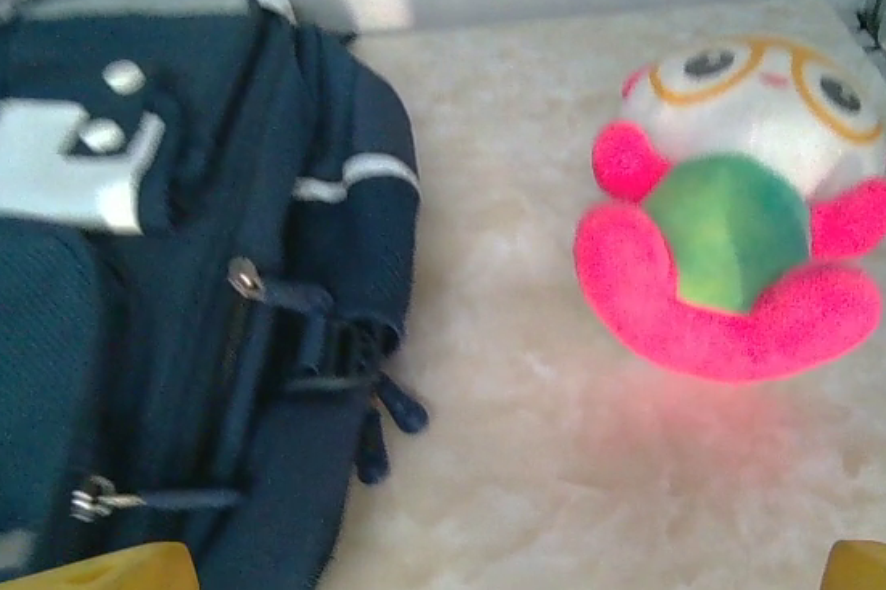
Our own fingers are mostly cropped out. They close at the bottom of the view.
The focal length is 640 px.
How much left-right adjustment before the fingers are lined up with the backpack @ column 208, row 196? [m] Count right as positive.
-0.115
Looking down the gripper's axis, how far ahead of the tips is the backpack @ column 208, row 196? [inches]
6.9
